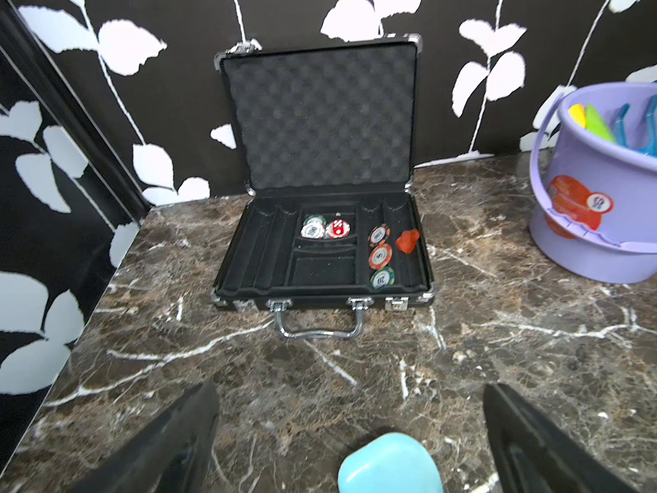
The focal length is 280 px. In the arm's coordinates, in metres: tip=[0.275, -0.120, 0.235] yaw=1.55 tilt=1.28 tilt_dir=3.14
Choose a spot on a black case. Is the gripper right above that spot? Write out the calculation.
Black case: at (323, 107)
Where the gripper would land: (361, 491)
Gap right in the image: about -0.043 m
Gap up in the image: about 0.415 m
Image right, in the arm's axes = (cos(yaw), sin(yaw)) = (cos(1.55), sin(1.55)) = (0.021, 1.000)
Image up, in the arm's axes = (-sin(yaw), cos(yaw)) = (-1.000, 0.021)
Move = gap right * image right + gap up * image up = -0.043 * (0.021, 1.000) + 0.415 * (-1.000, 0.021) = (-0.416, -0.034) m
Target = tip + move = (0.275, -0.120) + (-0.416, -0.034) = (-0.141, -0.154) m
Length of the move = sqrt((-0.416)^2 + (-0.034)^2) = 0.417 m
Lined up (within 0.02 m)? 0.417 >= 0.02, so no
